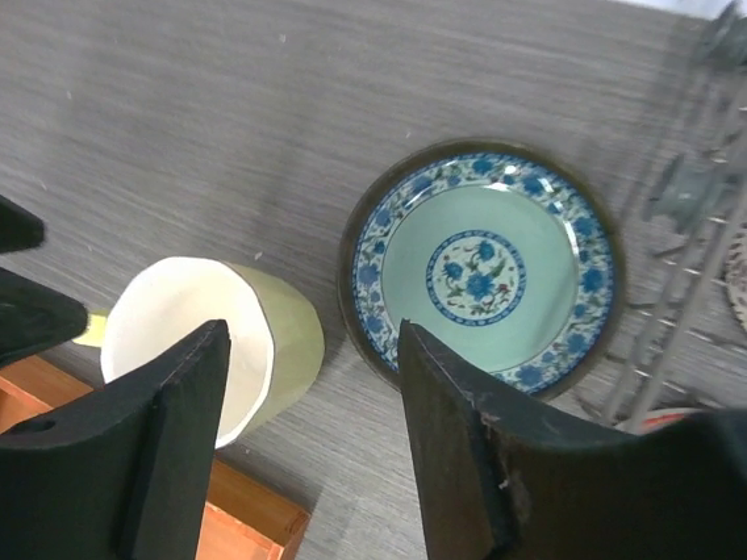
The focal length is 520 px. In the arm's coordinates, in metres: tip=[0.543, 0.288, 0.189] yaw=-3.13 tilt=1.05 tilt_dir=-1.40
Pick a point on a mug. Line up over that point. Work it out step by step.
Mug: at (182, 292)
Where the gripper would land: (387, 343)
Error right in the image ≈ -0.081 m
Error up in the image ≈ 0.021 m
Image right, in the arm's axes = (cos(yaw), sin(yaw)) = (cos(-3.13), sin(-3.13)) = (-1.000, -0.012)
Image up, in the arm's axes = (-sin(yaw), cos(yaw)) = (0.012, -1.000)
Move = error right * image right + error up * image up = -0.081 * (-1.000, -0.012) + 0.021 * (0.012, -1.000) = (0.081, -0.020) m
Target = tip + move = (0.543, 0.288) + (0.081, -0.020) = (0.624, 0.268) m
Distance to move = sqrt(0.081^2 + (-0.020)^2) = 0.083 m
Lined up before moving (within 0.02 m)? 0.083 >= 0.02, so no
